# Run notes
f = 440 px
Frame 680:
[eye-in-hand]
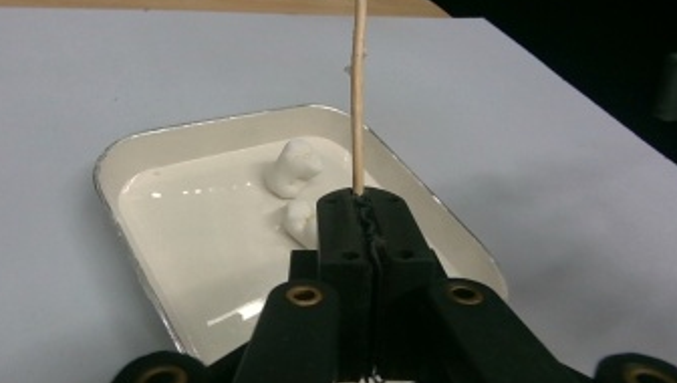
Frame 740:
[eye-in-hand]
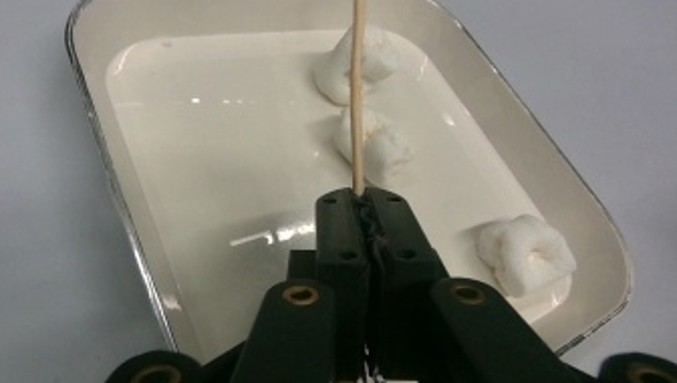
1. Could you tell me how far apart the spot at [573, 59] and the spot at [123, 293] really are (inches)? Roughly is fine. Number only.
10
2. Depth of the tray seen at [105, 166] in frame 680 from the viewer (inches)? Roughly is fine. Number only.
7
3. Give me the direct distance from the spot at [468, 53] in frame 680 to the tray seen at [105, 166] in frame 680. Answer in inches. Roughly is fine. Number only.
15
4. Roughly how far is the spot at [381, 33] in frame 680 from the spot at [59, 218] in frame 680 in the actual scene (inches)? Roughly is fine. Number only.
13
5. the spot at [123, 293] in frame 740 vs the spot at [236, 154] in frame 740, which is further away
spot at [236, 154] in frame 740
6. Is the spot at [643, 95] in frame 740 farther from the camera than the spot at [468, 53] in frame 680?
No
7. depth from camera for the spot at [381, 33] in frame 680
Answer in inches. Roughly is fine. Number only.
16
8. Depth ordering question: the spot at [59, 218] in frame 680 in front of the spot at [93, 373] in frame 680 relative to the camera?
No
